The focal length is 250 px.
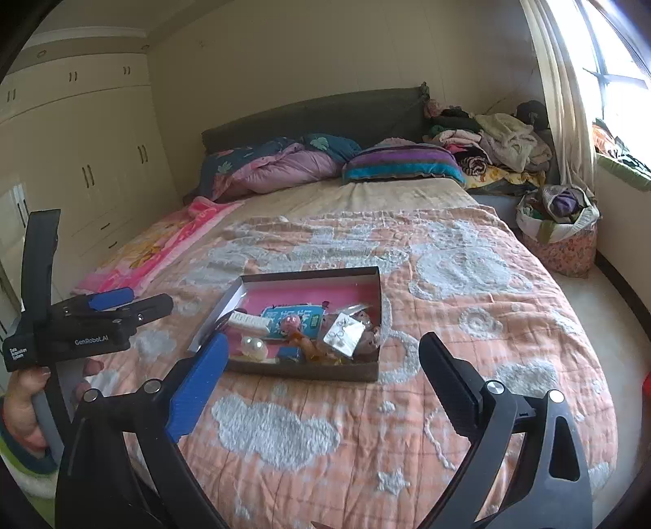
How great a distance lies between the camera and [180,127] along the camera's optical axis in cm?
220.8

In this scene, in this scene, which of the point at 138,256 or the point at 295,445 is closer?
the point at 295,445

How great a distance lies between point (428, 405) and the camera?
0.25m

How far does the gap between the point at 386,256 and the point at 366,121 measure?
1.71m

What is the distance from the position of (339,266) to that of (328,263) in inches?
1.38

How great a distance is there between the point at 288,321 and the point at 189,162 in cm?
285.2

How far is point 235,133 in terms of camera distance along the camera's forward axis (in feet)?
6.79

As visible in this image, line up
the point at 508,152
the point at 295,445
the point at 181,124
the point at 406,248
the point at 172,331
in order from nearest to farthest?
the point at 295,445 < the point at 172,331 < the point at 406,248 < the point at 508,152 < the point at 181,124

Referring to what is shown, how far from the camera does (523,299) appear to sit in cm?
33.5

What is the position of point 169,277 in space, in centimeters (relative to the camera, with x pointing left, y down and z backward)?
(49.4, 3.4, -69.2)

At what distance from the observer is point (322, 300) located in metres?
0.47

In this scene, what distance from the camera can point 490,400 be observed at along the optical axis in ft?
0.20

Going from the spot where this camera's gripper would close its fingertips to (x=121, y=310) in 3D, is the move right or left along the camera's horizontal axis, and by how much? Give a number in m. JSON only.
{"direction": "left", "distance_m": 0.145}

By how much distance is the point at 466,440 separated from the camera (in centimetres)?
19.5

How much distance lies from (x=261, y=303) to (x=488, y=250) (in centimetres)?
52.4

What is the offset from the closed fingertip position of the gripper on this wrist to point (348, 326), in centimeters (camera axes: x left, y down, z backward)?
(-3.2, 4.3, -19.8)

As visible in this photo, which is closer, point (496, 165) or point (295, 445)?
point (295, 445)

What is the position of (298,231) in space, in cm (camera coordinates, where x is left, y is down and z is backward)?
(7.9, -10.9, -77.9)

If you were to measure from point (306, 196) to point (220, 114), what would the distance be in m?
1.85

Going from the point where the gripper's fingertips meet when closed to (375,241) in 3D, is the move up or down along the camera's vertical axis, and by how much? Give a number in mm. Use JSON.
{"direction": "up", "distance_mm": 101}

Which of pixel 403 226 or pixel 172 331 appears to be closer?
pixel 172 331

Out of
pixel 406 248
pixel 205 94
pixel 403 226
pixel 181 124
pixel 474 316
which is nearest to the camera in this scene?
pixel 474 316

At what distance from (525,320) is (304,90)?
241.3 centimetres

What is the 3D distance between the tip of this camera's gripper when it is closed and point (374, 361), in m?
0.20

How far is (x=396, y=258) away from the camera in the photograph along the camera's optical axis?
550 millimetres

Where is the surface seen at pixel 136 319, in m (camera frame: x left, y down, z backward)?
(0.138, 0.039, -0.143)

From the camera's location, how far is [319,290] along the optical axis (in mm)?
495
